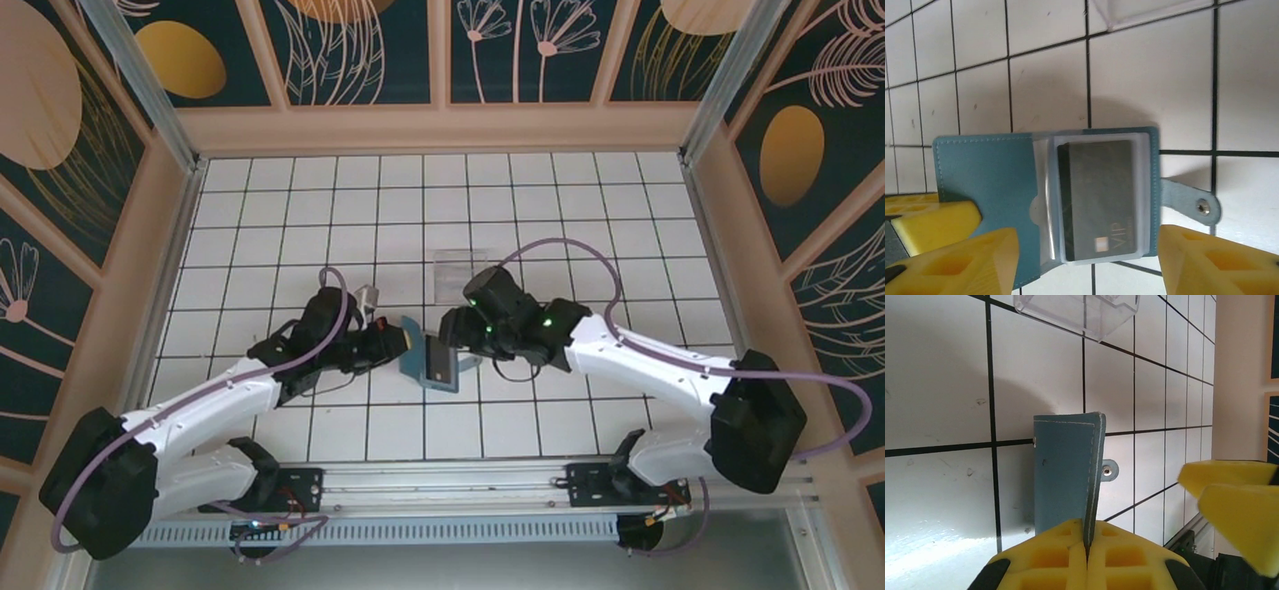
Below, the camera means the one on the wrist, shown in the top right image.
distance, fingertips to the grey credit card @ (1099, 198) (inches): 3.3
